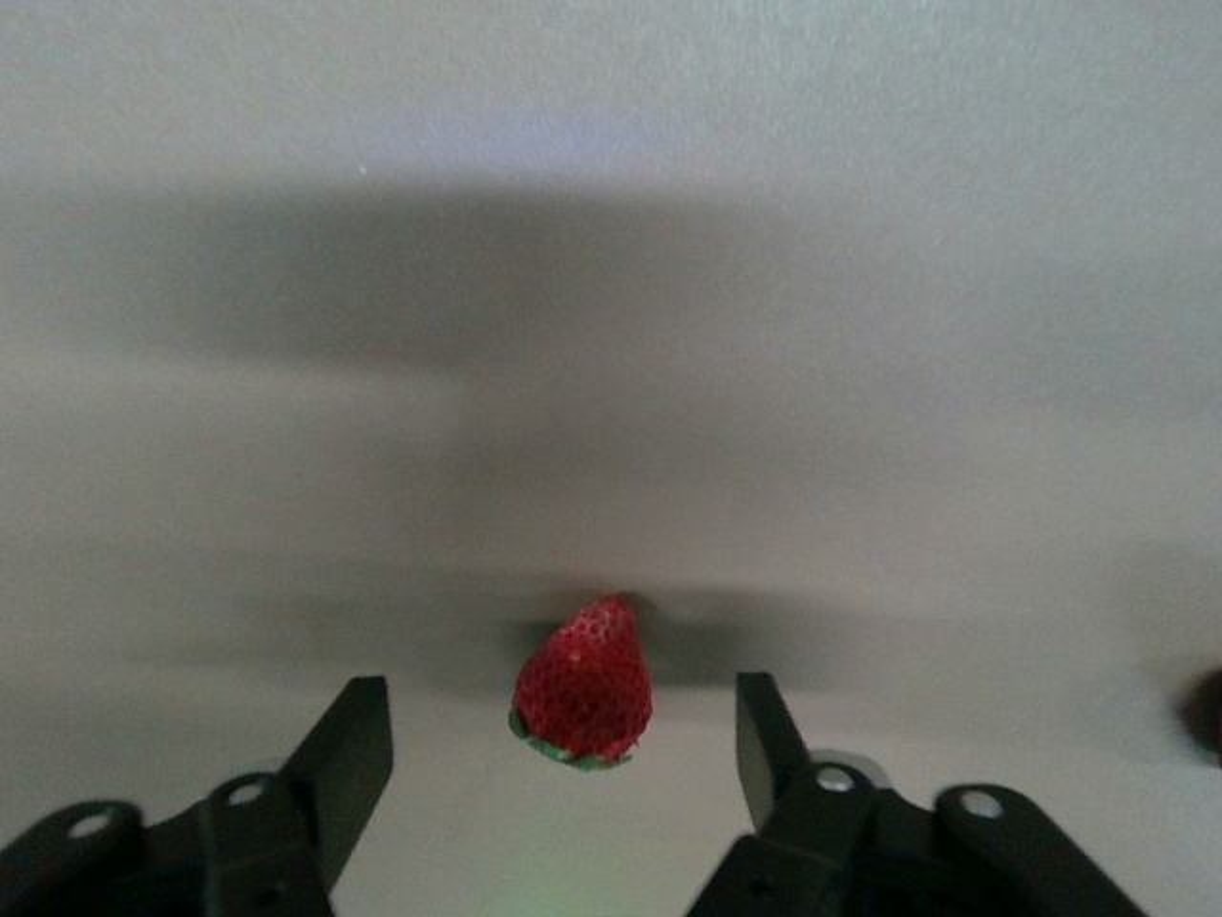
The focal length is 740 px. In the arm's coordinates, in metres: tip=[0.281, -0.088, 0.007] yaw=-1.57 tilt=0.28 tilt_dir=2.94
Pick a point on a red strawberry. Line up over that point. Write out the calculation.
Red strawberry: pixel (583, 705)
Going straight down, the gripper lands at: (567, 730)
Error right in the image ~ 0.004 m
Error up in the image ~ 0.012 m
Image right, in the arm's axes = (cos(yaw), sin(yaw)) = (cos(-1.57), sin(-1.57)) = (0.001, -1.000)
Image up, in the arm's axes = (-sin(yaw), cos(yaw)) = (1.000, 0.001)
Move = error right * image right + error up * image up = 0.004 * (0.001, -1.000) + 0.012 * (1.000, 0.001) = (0.012, -0.004) m
Target = tip + move = (0.281, -0.088) + (0.012, -0.004) = (0.293, -0.092) m
Length of the move = sqrt(0.012**2 + (-0.004)**2) = 0.013 m
Lined up before moving (within 0.02 m)? 0.013 < 0.02, so yes
